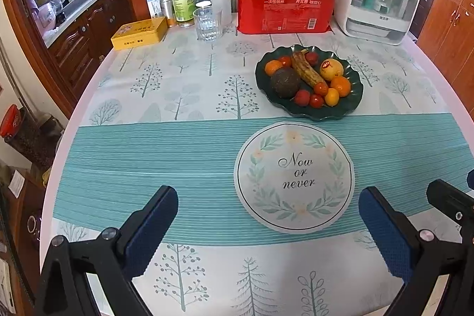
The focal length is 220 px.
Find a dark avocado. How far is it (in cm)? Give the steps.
Pixel: (285, 81)
Opposite edges: (276, 71), (295, 93)
Size in pixels = √((295 − 276)² + (93 − 71)²) = 29 px
Physical size ≈ 5.7 cm
Distance from the camera = focal length × physical size ÷ size in pixels = 220 × 5.7 ÷ 29 = 43.2 cm
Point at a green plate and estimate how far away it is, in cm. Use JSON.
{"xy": [348, 105], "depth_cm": 42.6}
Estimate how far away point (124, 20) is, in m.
1.632
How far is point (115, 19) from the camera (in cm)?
145.9
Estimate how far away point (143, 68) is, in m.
0.502
